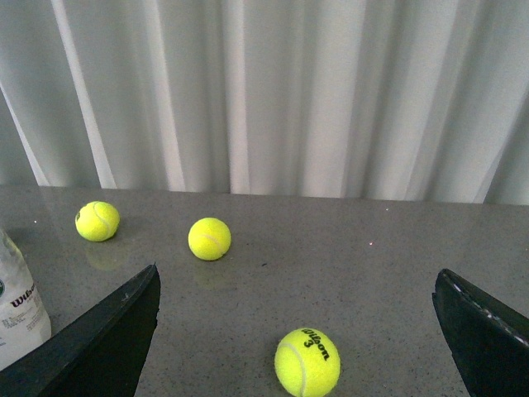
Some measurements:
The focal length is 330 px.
The forward distance from the fingertips along the tool axis to the ball is 4.7 inches.
The sideways correction needed to align the end effector with the ball is 1.3 inches to the right.
Measured in the wrist cam image, the ball's vertical distance from the end effector's aim line is 8.6 inches down.
